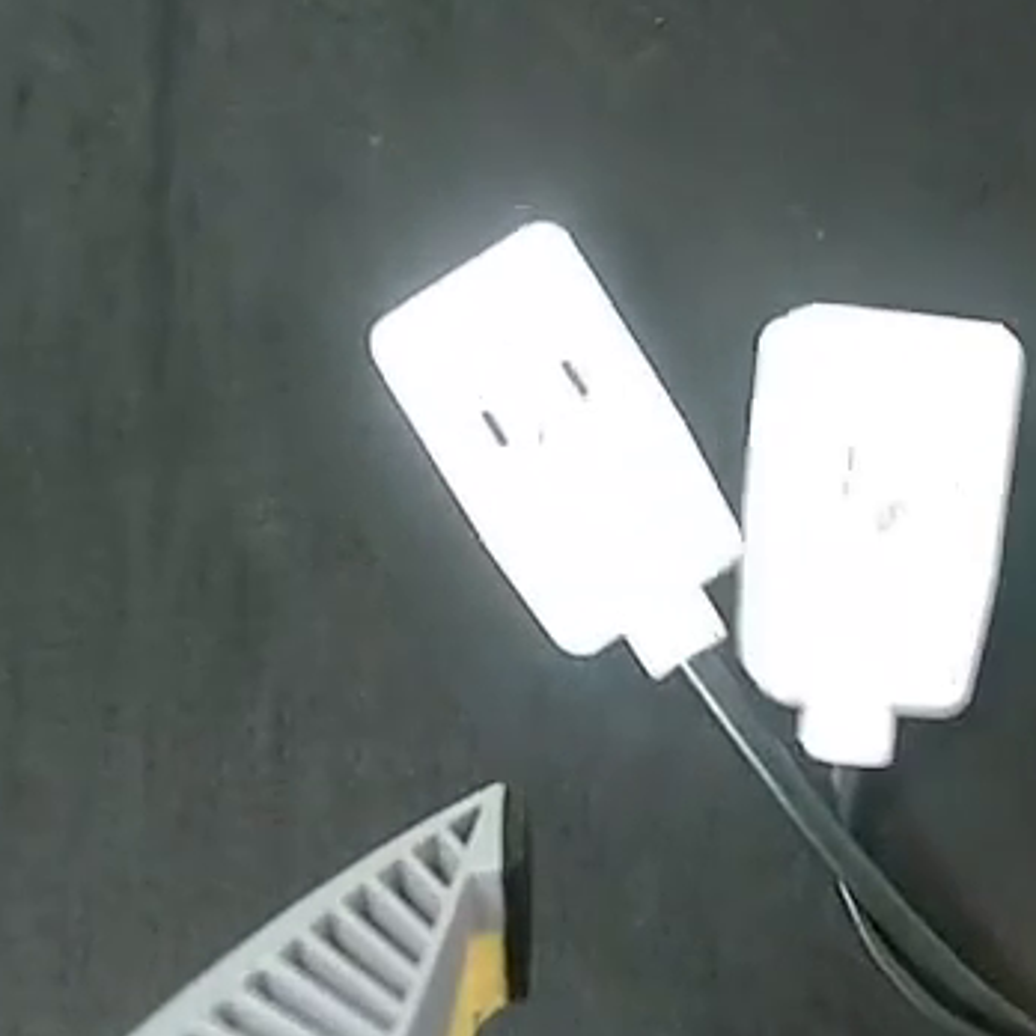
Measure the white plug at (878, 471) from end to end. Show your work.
Actual span ≈ 5.5 cm
Endpoints: (846, 763), (896, 313)
Span in pixels = √((896 - 846)² + (763 - 313)²) = 453 px
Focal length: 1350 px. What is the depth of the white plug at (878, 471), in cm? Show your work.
Depth = focal length · actual span / span in pixels = 1350 · 5.5 / 453 = 16.4 cm
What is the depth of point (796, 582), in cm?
16.6
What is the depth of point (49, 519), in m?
0.188
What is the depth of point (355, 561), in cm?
18.7
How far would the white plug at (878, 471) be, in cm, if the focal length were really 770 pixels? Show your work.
Depth = focal length · actual span / span in pixels = 770 · 5.5 / 453 = 9.3 cm
